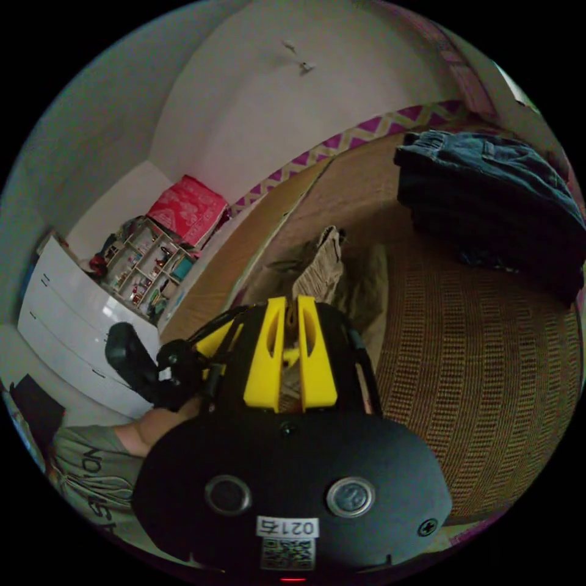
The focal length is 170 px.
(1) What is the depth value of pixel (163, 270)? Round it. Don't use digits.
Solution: two hundred thirty-one centimetres
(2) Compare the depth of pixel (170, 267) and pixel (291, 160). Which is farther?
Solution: pixel (170, 267)
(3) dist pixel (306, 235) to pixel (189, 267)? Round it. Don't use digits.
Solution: two hundred seventy-two centimetres
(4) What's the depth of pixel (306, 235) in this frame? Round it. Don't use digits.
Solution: fifty-six centimetres
